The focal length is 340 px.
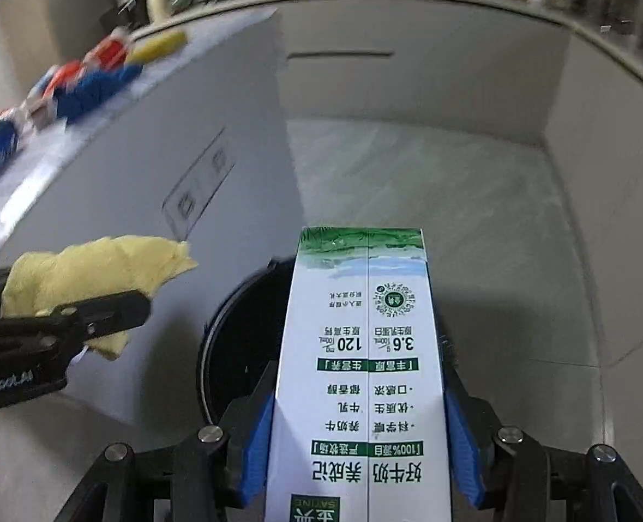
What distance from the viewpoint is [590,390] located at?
2.419 feet

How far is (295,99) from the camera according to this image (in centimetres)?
177.1

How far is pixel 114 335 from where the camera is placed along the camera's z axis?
0.426 feet

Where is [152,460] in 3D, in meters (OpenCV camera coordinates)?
(-0.046, 0.050, 0.067)

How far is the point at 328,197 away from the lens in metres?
1.400

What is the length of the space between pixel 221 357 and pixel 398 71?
163.4 centimetres

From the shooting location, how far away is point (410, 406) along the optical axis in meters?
0.091

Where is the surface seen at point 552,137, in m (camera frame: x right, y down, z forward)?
(1.134, -0.652, 1.308)

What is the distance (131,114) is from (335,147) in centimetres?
143.5

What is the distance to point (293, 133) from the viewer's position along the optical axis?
1783 millimetres

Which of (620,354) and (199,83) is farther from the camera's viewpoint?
(620,354)

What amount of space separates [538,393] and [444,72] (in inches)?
57.92

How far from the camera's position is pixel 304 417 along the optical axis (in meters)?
0.093

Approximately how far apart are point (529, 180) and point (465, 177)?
0.336 meters

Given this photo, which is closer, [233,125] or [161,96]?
[161,96]

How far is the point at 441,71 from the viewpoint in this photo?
54.70 inches
